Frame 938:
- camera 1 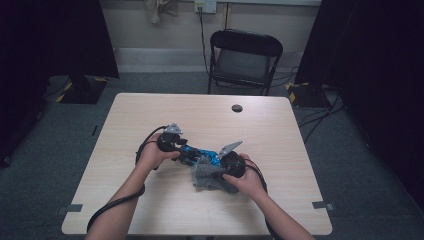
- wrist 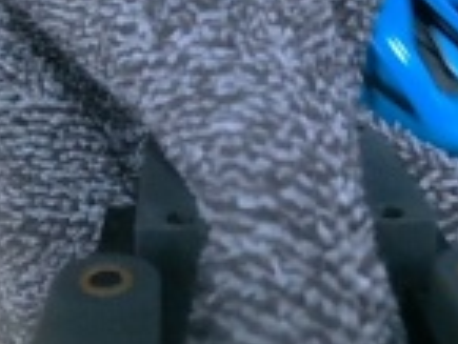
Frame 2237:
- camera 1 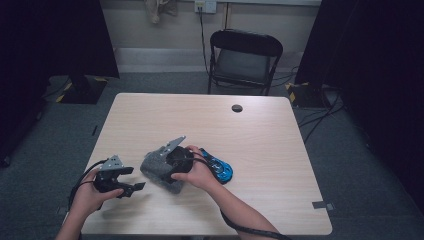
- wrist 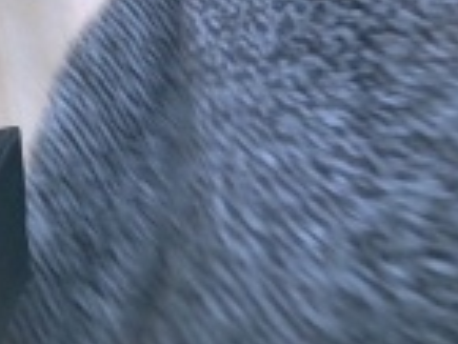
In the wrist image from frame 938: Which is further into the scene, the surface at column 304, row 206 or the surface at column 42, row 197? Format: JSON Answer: {"answer": "surface at column 42, row 197"}
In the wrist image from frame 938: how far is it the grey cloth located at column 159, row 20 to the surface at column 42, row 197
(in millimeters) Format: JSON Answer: {"answer_mm": 31}
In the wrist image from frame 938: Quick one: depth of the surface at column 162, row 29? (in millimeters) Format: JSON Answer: {"answer_mm": 83}
